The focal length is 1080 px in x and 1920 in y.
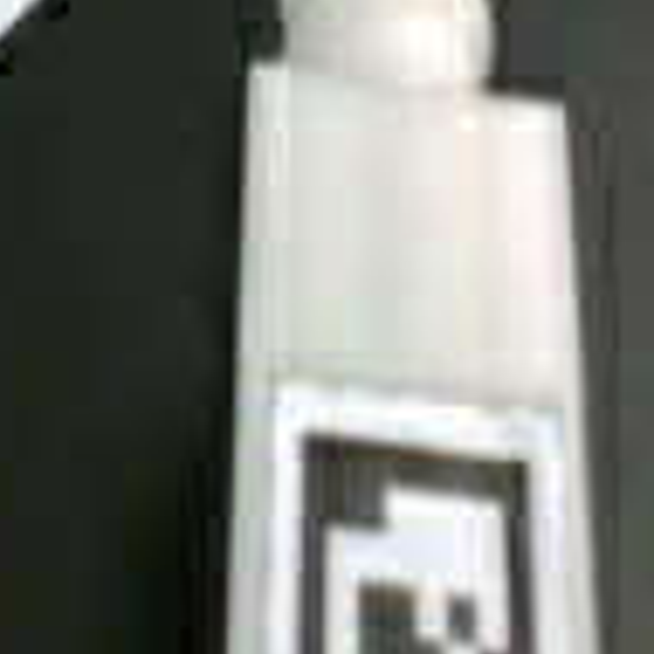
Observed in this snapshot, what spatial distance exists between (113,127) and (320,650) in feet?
0.21

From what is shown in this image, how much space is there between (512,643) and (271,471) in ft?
0.07

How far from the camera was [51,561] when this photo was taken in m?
0.12

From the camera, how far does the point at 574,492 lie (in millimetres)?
94

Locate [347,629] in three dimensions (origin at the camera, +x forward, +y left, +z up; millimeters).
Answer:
(88, -2, -14)

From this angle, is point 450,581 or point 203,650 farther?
point 203,650

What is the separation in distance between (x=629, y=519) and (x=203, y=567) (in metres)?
0.05

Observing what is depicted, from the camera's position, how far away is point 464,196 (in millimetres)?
101

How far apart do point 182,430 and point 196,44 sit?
0.106ft

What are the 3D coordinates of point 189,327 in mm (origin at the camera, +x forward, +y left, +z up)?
(130, 17, 0)

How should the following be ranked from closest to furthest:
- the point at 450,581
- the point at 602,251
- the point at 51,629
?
the point at 450,581, the point at 51,629, the point at 602,251

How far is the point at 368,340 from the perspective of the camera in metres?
0.10

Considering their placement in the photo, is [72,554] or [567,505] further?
[72,554]

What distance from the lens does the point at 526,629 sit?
0.295ft

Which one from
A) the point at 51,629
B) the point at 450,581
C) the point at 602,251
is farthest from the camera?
the point at 602,251

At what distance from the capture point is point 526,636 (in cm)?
9.0

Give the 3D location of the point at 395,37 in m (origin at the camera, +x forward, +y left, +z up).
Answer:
(0.114, -0.007, 0.017)

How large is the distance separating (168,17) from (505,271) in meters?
0.06

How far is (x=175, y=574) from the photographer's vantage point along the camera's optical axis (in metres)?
0.12

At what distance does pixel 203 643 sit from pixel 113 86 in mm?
45

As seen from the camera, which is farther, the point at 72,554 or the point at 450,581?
the point at 72,554

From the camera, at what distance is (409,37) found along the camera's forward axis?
0.11 meters

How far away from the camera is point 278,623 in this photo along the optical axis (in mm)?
88
